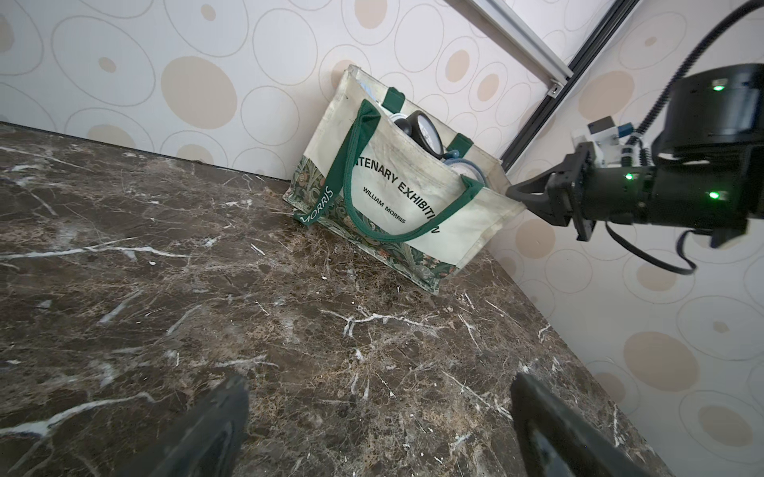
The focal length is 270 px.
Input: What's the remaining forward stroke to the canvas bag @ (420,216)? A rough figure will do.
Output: 32 cm
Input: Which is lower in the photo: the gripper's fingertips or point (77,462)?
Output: point (77,462)
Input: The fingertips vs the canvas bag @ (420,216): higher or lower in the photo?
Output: lower
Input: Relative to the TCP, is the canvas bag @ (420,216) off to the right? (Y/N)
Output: Y
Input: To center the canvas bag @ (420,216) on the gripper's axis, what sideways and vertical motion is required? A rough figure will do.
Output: 6 cm right, 7 cm down
